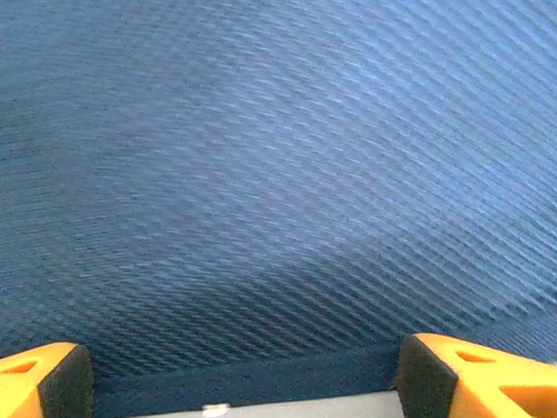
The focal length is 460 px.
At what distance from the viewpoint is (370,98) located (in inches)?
3.65

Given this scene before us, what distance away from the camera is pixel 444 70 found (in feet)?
0.311

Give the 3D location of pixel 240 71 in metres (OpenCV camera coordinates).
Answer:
(-0.007, -0.027, 0.088)

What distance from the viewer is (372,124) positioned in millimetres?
94

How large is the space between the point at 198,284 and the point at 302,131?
37 millimetres

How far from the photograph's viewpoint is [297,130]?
3.59 inches

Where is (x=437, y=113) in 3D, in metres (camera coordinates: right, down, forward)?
(0.032, -0.019, 0.095)

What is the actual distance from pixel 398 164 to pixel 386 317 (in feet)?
0.107

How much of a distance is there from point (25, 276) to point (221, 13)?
0.216 ft

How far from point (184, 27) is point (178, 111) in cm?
1.7

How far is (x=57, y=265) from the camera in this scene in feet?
0.292

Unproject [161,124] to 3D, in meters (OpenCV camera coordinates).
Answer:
(-0.023, -0.016, 0.087)

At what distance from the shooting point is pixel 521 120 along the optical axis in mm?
97

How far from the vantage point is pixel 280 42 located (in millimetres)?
89

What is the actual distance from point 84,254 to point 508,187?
8.9 centimetres

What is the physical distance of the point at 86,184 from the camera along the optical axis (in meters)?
0.087

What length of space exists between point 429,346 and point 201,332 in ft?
0.143

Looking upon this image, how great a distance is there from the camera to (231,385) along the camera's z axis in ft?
0.322
